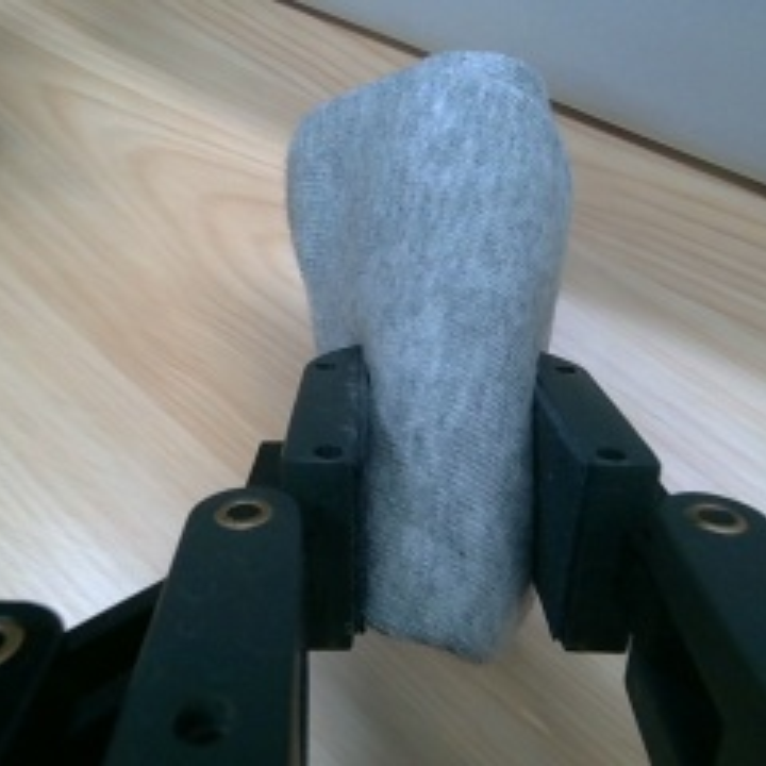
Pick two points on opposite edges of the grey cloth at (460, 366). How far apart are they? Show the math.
Physical span ~ 7.0 cm
Endpoints: (405, 71), (511, 630)
Apparent span = sqrt((511 - 405)**2 + (630 - 71)**2) = 569 px
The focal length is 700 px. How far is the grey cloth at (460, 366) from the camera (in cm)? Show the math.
Distance from the camera = focal length * physical span / apparent span = 700 * 7.0 / 569 = 8.6 cm
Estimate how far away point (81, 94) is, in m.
0.206
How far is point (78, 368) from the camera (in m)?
0.161
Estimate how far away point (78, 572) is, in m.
0.138
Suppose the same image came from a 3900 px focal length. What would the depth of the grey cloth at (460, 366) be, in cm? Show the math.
Distance from the camera = focal length * physical span / apparent span = 3900 * 7.0 / 569 = 48.0 cm
